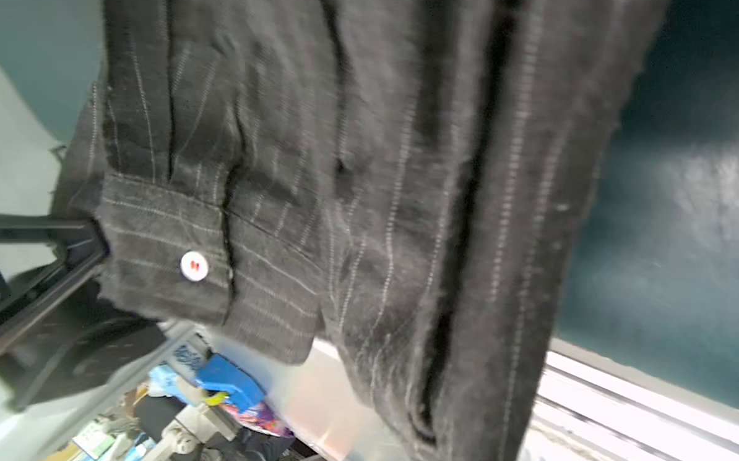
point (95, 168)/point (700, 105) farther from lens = Point (95, 168).
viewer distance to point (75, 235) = 0.203 m.
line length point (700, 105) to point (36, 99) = 0.633 m.
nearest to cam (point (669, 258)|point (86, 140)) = Point (669, 258).
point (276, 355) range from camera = 0.204 m.
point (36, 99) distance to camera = 0.545 m.
